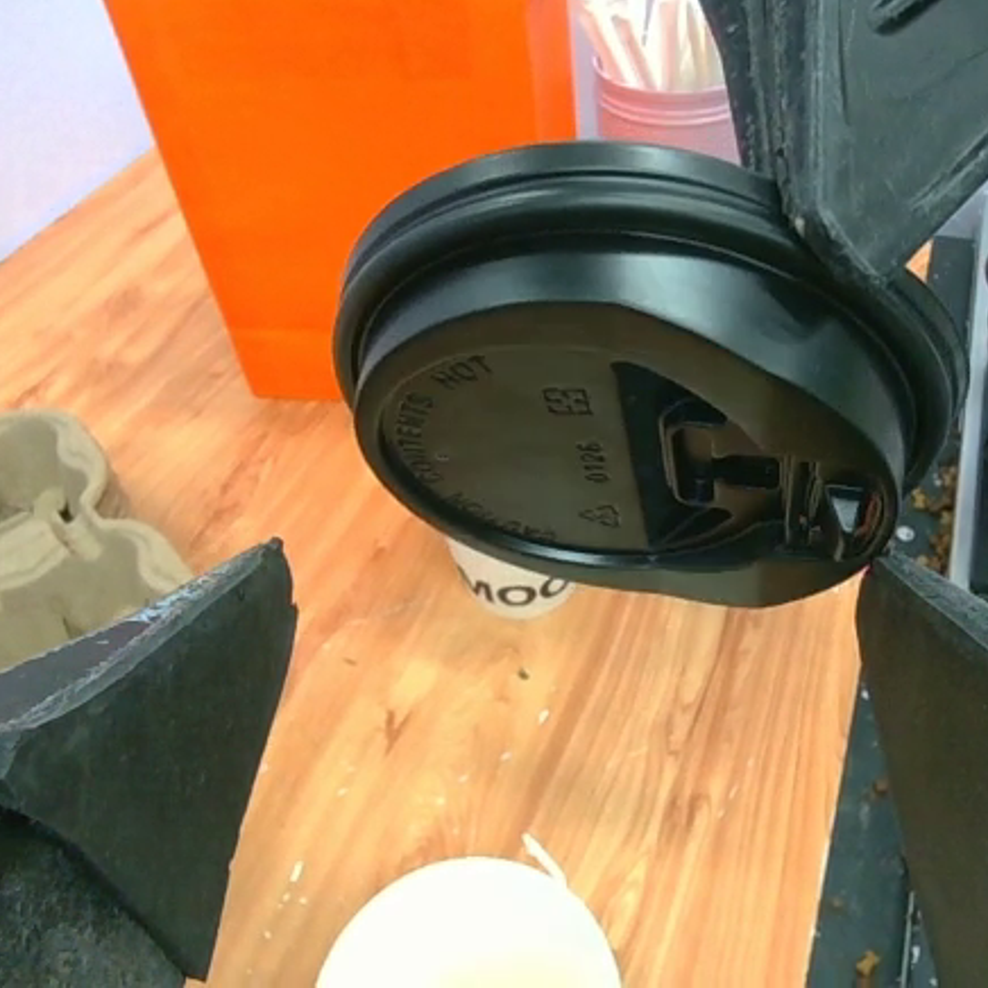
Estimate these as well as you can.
The left/right gap between the gripper fingers and the orange bag at (329,82) measures 12.4 centimetres left.
Along the gripper's pointing direction, the orange bag at (329,82) lies ahead of the fingertips by 35.9 centimetres.
